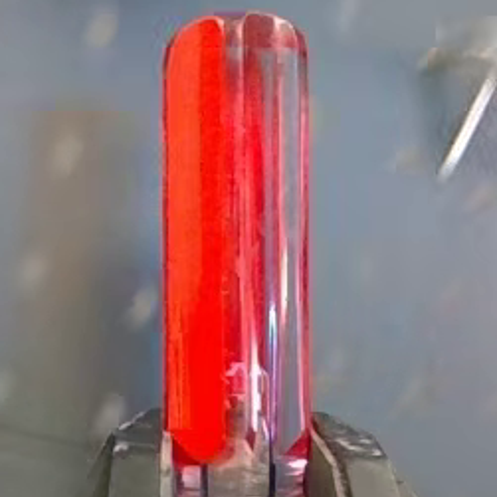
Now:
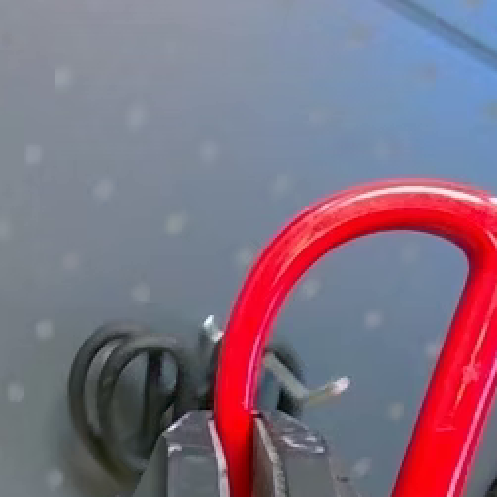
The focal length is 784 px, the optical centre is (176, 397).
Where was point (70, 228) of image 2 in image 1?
out of view
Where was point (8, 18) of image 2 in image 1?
out of view
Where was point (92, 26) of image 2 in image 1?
out of view
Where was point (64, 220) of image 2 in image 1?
out of view
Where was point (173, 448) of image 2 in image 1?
on the gripper
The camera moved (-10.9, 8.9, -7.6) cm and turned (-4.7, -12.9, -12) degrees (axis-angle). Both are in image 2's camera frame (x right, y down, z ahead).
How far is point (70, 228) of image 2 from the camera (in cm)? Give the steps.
Same point in image 1: out of view, so can't triangulate
Depth by eye ≈ 24.4 cm
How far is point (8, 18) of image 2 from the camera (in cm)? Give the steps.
Same point in image 1: out of view, so can't triangulate
Depth by eye ≈ 22.3 cm
